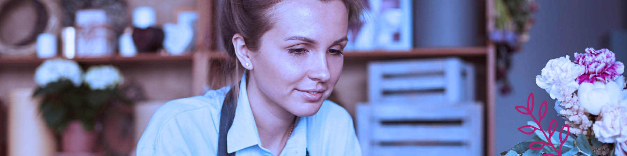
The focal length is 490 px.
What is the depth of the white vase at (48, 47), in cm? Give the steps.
Endpoints: (46, 33), (46, 58)
True size ≈ 12.4 cm
Size in pixels = 58 - 33 = 25 px
Distance = focal length * true size / size in pixels = 490 * 12.4 / 25 = 243.0 cm
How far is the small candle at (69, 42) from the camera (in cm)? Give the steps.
Endpoints: (68, 26), (69, 58)
True size ≈ 15.8 cm
Size in pixels = sqrt((69 - 68)^2 + (58 - 26)^2) = 32 px
Distance = focal length * true size / size in pixels = 490 * 15.8 / 32 = 241.9 cm
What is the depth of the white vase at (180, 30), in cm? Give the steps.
Endpoints: (181, 11), (181, 54)
True size ≈ 20.4 cm
Size in pixels = 54 - 11 = 43 px
Distance = focal length * true size / size in pixels = 490 * 20.4 / 43 = 232.5 cm
